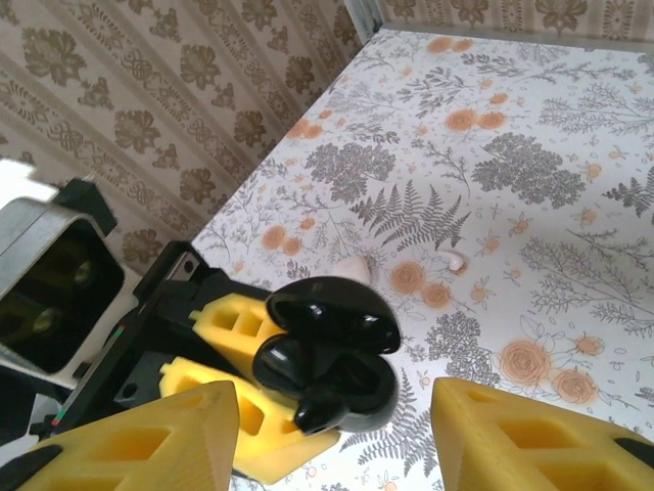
- What's the spatial distance between the surface at 334,26 and the surface at 535,40 (centimetres)? Format: JSON
- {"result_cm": 36.7}
- is the surface at 616,151 closer than 30 cm to the camera
Format: JSON
- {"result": false}
- For the log: distance between the surface at 165,406 and the surface at 528,258 (centimetres)? Format: JSON
- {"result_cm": 40.4}
- How far apart, point to point, are the surface at 548,33 and the surface at 616,151 (centimetres)? Format: JSON
- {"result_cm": 25.6}
